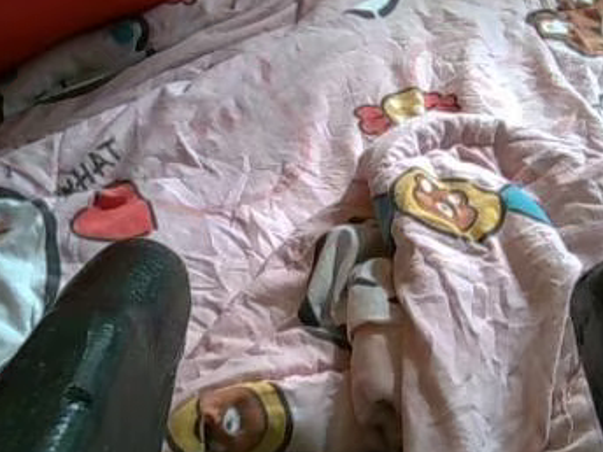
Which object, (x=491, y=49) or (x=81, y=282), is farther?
(x=491, y=49)

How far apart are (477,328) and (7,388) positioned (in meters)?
0.354

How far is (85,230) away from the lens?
558 mm

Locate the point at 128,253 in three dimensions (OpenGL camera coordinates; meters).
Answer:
(-0.024, -0.004, -0.101)

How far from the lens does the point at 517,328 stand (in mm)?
399

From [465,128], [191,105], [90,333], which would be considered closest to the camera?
[90,333]

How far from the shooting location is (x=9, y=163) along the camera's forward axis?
0.595 m

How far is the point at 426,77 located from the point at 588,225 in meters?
0.281

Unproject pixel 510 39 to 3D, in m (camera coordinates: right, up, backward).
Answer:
(0.240, 0.215, -0.807)

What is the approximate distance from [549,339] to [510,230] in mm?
82

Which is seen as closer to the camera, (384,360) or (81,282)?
(81,282)

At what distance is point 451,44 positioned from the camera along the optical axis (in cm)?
77.9

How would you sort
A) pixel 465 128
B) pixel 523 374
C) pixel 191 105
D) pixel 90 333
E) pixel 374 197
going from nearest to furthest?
pixel 90 333, pixel 523 374, pixel 374 197, pixel 465 128, pixel 191 105

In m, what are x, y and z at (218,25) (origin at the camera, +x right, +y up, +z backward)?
(-0.094, 0.225, -0.800)

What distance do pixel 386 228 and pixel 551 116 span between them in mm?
327

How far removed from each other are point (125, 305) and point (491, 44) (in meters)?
0.774

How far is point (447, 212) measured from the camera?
456 millimetres

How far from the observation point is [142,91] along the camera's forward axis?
0.705m

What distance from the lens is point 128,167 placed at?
60.0 centimetres

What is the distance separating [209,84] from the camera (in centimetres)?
64.8

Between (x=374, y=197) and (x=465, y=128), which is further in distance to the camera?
(x=465, y=128)

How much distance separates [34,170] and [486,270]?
14.91 inches

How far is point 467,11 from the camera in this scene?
836 mm
